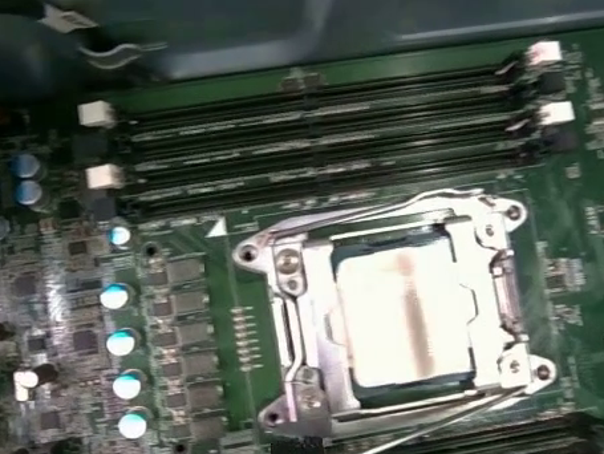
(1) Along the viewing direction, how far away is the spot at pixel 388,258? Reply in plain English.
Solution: The camera is 0.175 metres from the spot at pixel 388,258.
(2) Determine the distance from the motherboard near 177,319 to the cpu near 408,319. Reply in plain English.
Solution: About 0.075 metres.
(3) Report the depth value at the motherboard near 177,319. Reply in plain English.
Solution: Roughly 0.168 metres.
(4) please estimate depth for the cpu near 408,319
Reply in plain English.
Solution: The camera is 0.173 metres from the cpu near 408,319.
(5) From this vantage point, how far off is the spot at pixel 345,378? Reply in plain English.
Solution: Close to 0.169 metres.
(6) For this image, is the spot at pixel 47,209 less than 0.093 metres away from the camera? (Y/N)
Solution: N.
